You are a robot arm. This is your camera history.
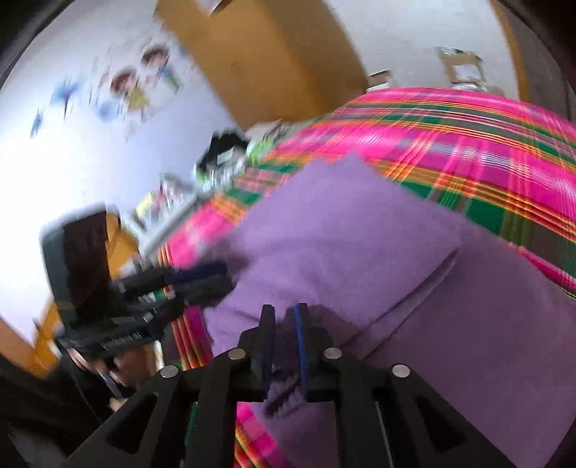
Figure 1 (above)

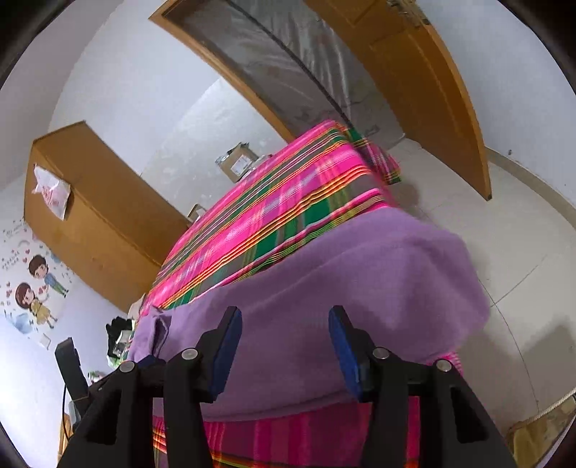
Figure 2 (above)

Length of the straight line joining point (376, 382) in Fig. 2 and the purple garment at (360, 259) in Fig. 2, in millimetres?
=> 97
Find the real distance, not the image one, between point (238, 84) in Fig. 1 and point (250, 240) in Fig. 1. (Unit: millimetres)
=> 1310
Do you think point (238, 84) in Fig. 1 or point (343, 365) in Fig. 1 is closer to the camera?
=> point (343, 365) in Fig. 1
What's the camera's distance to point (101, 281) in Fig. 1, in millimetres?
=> 136
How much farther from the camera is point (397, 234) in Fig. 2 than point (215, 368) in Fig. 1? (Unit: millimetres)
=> 73
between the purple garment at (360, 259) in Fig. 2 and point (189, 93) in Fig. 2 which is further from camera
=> point (189, 93) in Fig. 2
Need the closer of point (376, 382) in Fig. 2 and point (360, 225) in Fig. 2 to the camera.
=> point (376, 382) in Fig. 2
